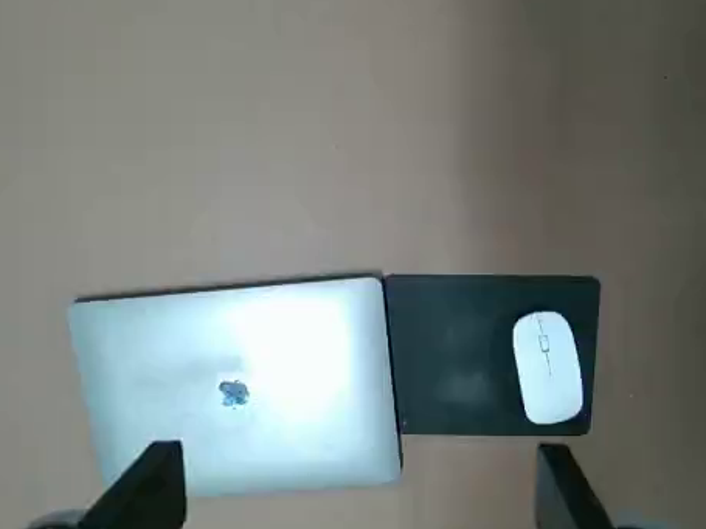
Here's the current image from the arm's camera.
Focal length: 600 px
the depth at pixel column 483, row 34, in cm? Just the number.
52.2
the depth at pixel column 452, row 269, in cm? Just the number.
56.4
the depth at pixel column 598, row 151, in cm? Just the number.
53.2
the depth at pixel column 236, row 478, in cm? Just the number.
61.3
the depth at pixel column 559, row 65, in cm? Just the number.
52.1
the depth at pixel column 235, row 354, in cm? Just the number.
58.6
